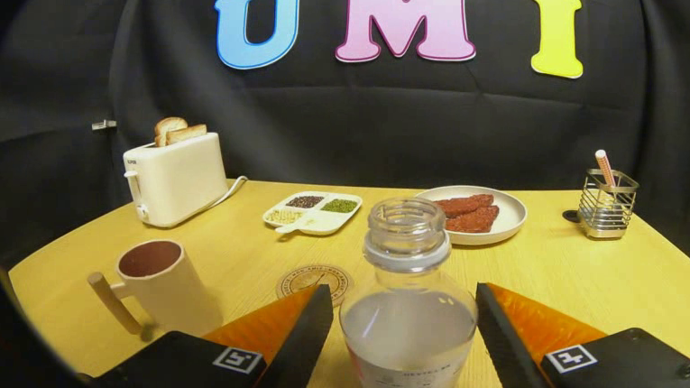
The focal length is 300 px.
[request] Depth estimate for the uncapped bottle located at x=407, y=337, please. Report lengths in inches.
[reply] I'd estimate 4.3 inches.
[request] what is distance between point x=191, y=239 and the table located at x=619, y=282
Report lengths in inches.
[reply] It comes to 24.9 inches.
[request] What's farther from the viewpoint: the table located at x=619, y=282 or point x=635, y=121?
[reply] Farther: point x=635, y=121
